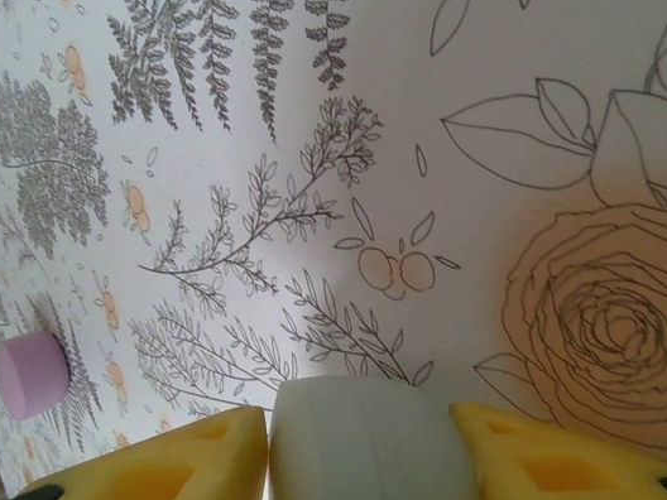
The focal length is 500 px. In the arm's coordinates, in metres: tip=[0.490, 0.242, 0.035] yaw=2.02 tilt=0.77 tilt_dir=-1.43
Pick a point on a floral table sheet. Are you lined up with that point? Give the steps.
Floral table sheet: pixel (474, 126)
Going straight down, the gripper lands at: (357, 427)
Error right in the picture ~ 0.013 m
Error up in the picture ~ 0.055 m
Picture right, in the arm's axes = (cos(yaw), sin(yaw)) = (cos(2.02), sin(2.02)) = (-0.434, 0.901)
Picture up, in the arm's axes = (-sin(yaw), cos(yaw)) = (-0.901, -0.434)
Move = error right * picture right + error up * picture up = 0.013 * (-0.434, 0.901) + 0.055 * (-0.901, -0.434) = (-0.055, -0.012) m
New position = tip + move = (0.490, 0.242) + (-0.055, -0.012) = (0.435, 0.230) m
Distance to move = sqrt((-0.055)**2 + (-0.012)**2) = 0.056 m
Lined up (within 0.02 m)? 0.056 >= 0.02, so no
